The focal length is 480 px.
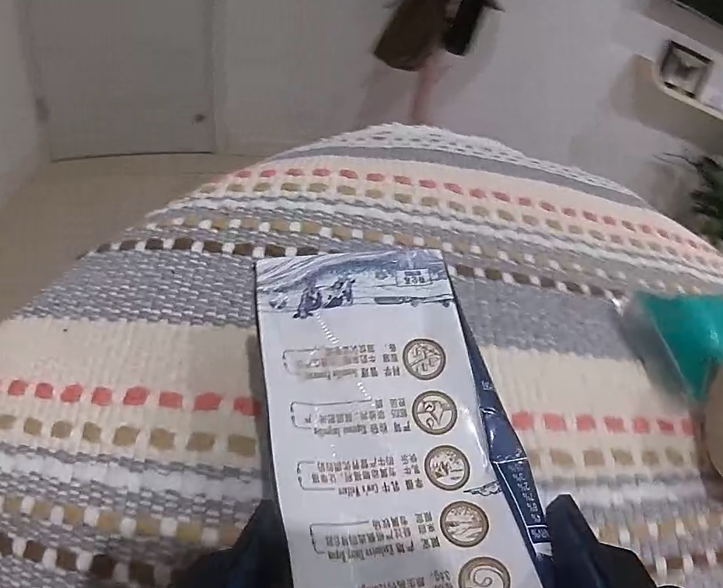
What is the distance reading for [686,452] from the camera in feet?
0.487

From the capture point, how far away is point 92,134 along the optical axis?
159.8cm

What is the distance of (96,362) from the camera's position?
0.492 ft

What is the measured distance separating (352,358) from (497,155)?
20.6cm

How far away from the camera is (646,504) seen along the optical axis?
0.132 metres

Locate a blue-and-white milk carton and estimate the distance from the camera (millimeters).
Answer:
[411,495], 99 millimeters

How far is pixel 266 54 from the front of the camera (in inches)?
55.66

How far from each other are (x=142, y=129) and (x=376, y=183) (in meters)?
1.704

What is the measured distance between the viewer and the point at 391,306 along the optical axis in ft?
0.439

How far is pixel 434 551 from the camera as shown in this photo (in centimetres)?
9.0

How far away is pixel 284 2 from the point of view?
128.7 cm

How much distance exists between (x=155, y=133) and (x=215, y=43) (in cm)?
42.1

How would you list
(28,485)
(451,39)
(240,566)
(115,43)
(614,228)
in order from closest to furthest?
1. (240,566)
2. (28,485)
3. (614,228)
4. (451,39)
5. (115,43)

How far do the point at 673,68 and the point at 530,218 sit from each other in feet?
5.173

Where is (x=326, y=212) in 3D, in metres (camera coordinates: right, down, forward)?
(-0.016, -0.037, 0.214)

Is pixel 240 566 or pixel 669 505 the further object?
pixel 669 505

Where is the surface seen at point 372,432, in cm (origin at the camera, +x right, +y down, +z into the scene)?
(0.2, 3.2, 11.0)

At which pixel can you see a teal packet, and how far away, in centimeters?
[691,330], 16.5 centimeters

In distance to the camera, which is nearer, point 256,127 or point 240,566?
point 240,566
